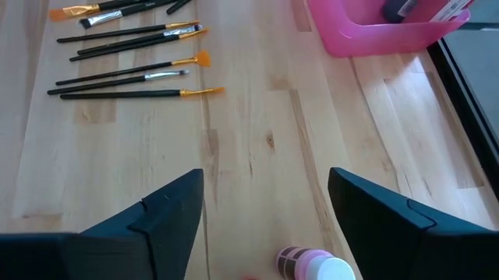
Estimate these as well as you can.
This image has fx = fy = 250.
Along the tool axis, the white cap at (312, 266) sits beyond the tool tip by 3.6 cm.
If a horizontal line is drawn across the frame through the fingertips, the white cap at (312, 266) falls below it.
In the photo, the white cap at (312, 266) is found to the right of the gripper.
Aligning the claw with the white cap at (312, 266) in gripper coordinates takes 3.4 cm to the right and 8.9 cm down.
